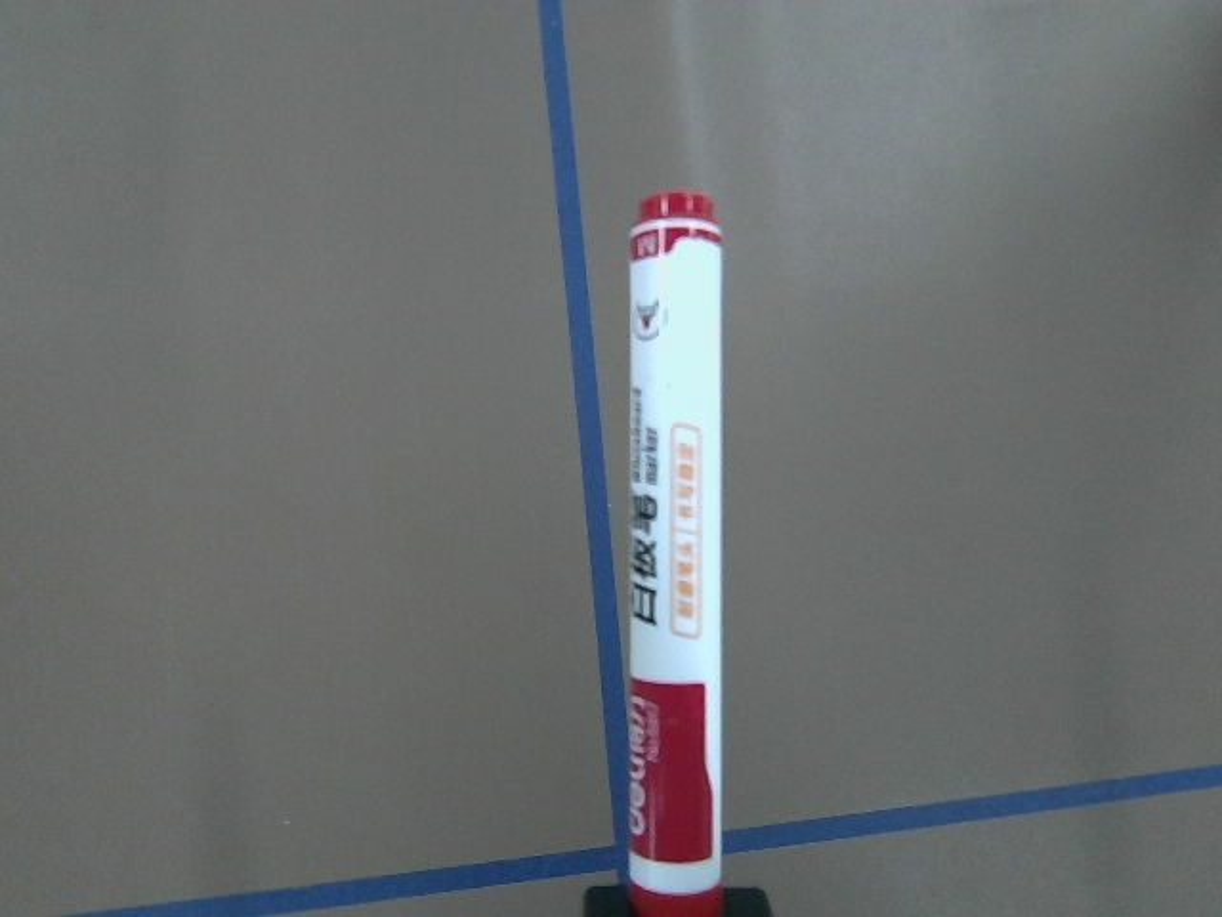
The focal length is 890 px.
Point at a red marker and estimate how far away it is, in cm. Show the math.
Position in the image: (676, 237)
Endpoints: (631, 554), (720, 554)
Apparent span = 720 − 631 = 89 px
True span ≈ 1.3 cm
Distance from the camera = focal length × true span ÷ apparent span = 890 × 1.3 ÷ 89 = 13.0 cm
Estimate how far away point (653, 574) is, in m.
0.131
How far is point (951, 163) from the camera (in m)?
0.400
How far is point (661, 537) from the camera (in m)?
0.131
